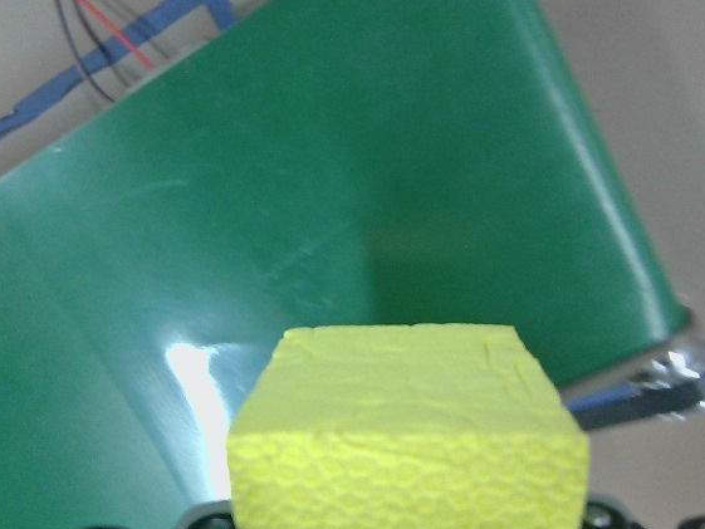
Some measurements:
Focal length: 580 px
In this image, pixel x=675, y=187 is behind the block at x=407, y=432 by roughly 5.1 inches.
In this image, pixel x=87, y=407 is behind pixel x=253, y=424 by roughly 4.0 inches.
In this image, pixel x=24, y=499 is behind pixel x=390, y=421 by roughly 4.6 inches.
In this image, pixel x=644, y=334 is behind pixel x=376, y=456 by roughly 2.8 inches.
